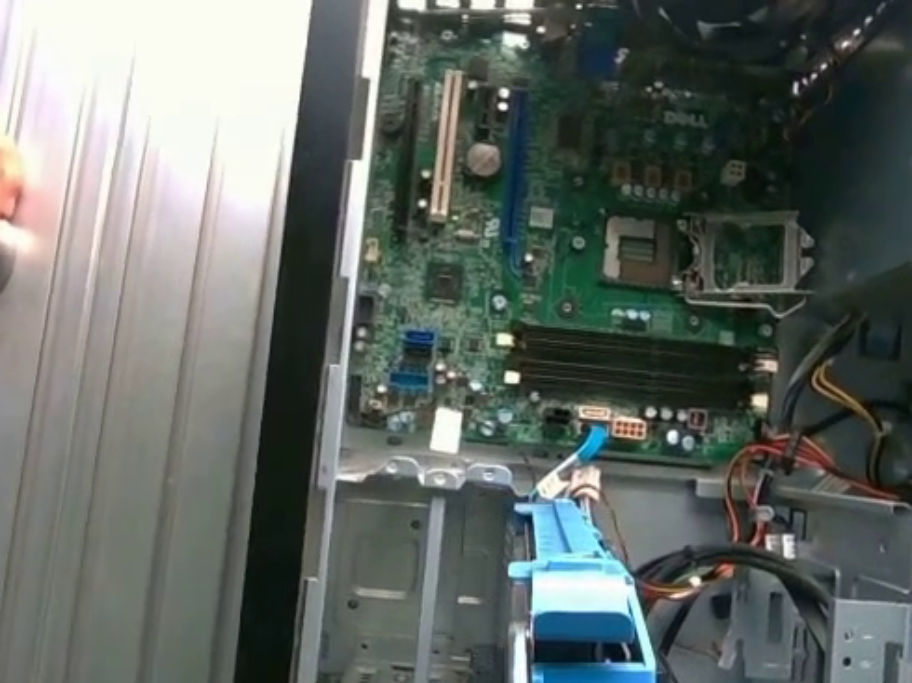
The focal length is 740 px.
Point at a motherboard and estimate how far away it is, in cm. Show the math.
Position in the image: (585, 257)
Opposite edges: (564, 445), (609, 19)
Apparent size = √((609 - 564)² + (445 - 19)²) = 428 px
True size ≈ 24.3 cm
Depth = focal length · true size / apparent size = 740 · 24.3 / 428 = 42.0 cm
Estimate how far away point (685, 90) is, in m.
0.440
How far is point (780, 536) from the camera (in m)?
0.390
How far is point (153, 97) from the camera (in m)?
0.437
